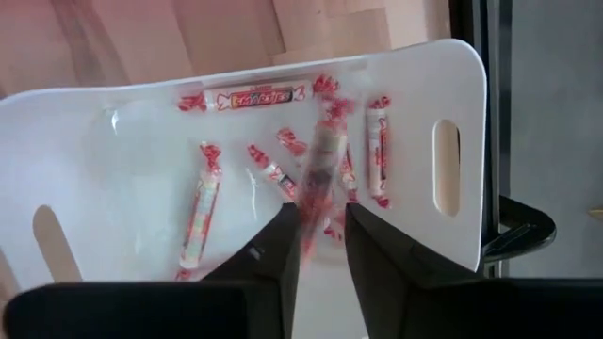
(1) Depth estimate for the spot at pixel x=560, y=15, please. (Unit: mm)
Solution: Somewhere near 1445 millimeters.
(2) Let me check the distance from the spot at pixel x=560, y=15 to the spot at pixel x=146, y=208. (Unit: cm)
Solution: Roughly 198.2 centimeters in a straight line.
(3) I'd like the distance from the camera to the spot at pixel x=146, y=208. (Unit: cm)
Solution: The camera is 17.8 centimeters from the spot at pixel x=146, y=208.
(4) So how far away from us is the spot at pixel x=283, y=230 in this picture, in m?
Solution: 0.083 meters from the camera.
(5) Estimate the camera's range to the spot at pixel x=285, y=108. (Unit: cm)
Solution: About 18.9 centimeters.
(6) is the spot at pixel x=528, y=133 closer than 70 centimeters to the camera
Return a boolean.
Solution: False
